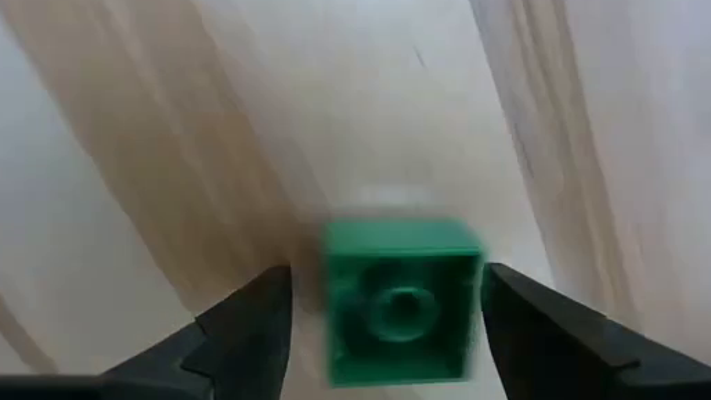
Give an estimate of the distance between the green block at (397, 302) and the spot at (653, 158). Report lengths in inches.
Around 3.1 in
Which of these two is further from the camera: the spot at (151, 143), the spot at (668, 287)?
The spot at (668, 287)
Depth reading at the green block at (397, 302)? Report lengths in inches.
Around 4.4 in
